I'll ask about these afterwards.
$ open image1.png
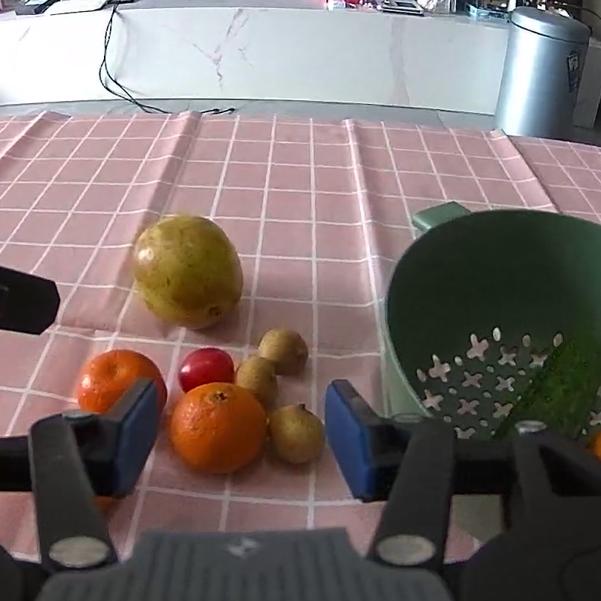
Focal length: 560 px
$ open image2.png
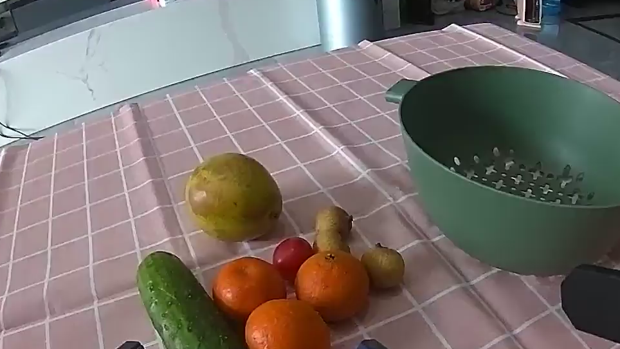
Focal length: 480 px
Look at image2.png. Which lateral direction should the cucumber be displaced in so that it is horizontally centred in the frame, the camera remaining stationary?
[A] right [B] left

A

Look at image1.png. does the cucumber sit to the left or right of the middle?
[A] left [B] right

B

